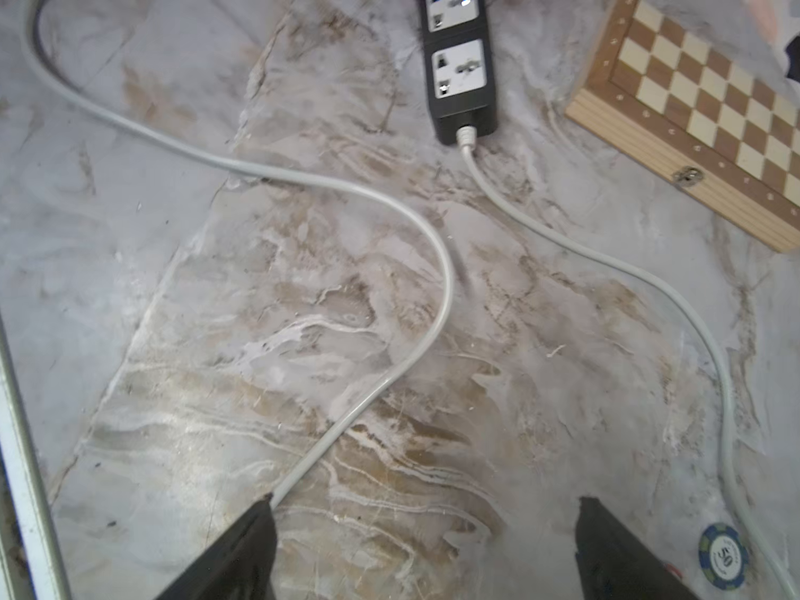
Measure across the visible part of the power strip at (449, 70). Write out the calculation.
True size ≈ 4.8 cm
Edge pixels: (425, 73), (492, 67)
Apparent size = √((492 - 425)² + (73 - 67)²) = 67 px
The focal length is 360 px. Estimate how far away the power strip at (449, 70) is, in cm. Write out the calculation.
Distance from the camera = focal length × true size / apparent size = 360 × 4.8 / 67 = 25.8 cm
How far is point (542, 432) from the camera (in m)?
0.25
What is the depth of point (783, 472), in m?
0.28
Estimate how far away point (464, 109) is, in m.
0.25
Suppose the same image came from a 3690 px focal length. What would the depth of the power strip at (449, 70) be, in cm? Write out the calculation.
Distance from the camera = focal length × true size / apparent size = 3690 × 4.8 / 67 = 264.4 cm
